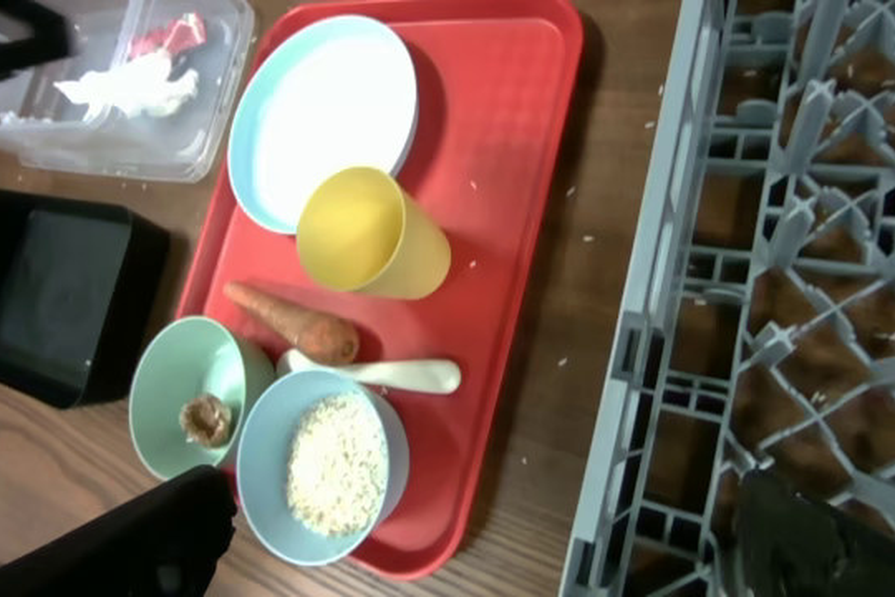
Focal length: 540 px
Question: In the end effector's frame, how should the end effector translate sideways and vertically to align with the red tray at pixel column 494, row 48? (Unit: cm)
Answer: right by 0.8 centimeters, then up by 7.4 centimeters

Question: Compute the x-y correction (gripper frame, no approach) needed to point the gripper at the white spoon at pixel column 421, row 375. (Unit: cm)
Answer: left by 4.0 centimeters, then down by 12.5 centimeters

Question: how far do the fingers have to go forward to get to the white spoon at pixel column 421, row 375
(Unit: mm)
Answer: 232 millimeters

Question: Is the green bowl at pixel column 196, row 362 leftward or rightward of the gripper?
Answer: left

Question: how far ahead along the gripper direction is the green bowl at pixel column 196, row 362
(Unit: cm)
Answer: 30.1 centimeters

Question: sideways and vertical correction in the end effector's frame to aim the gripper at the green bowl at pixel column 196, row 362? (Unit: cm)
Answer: left by 23.3 centimeters, then down by 15.8 centimeters

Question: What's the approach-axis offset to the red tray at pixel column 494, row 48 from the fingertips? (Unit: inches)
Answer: 14.3 inches

